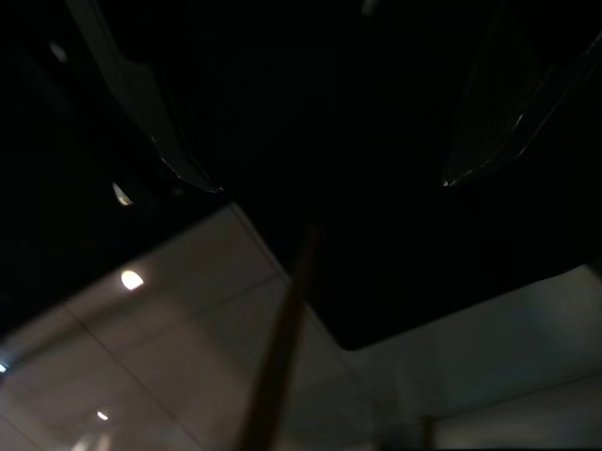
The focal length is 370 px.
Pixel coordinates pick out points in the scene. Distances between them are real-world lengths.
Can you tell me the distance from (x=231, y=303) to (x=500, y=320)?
2.103 ft

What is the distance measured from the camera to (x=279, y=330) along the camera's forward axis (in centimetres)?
59.9

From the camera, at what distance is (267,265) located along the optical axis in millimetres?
892

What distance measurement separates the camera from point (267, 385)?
1.691 ft

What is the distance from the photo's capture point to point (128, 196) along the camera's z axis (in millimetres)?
847

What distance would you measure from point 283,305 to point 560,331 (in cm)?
68.1

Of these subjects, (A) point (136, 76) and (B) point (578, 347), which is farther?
(B) point (578, 347)

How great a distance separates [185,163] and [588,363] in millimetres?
1138

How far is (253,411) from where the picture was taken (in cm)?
48.6

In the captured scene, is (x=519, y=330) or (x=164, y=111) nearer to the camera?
(x=164, y=111)

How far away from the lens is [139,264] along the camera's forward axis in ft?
3.03

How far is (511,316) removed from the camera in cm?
87.8

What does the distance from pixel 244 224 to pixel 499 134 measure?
78.6cm

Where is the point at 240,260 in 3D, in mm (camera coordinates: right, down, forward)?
(-152, 79, 893)

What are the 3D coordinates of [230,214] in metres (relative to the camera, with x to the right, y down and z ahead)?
(-0.165, -0.028, 0.845)

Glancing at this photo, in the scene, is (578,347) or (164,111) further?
(578,347)

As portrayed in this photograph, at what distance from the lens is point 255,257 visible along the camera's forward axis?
0.89m

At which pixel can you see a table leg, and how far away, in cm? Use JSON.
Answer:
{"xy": [277, 348], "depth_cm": 56.9}
